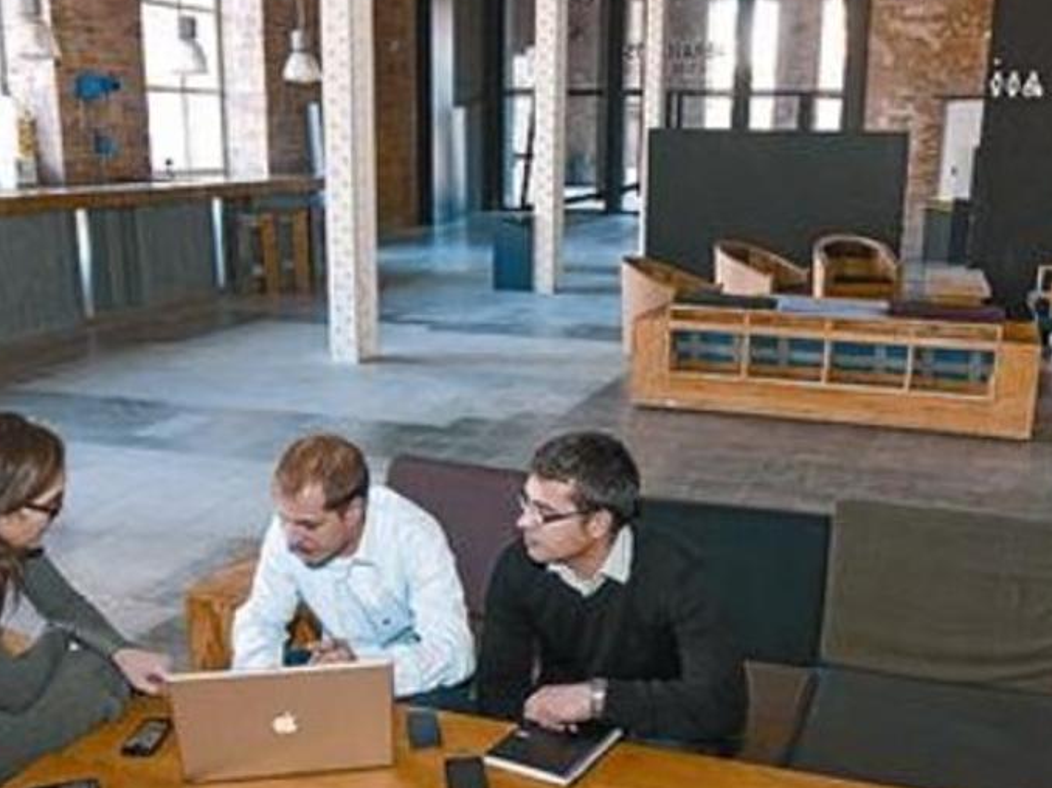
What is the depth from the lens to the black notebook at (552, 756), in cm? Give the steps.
Opposite edges: (482, 757), (604, 756)
Real span across the view ≈ 19.5 cm
Span in pixels = sqrt((604 - 482)^2 + (757 - 756)^2) = 122 px
Focal length ≈ 1190 px
Depth = focal length * real span / span in pixels = 1190 * 19.5 / 122 = 190.2 cm
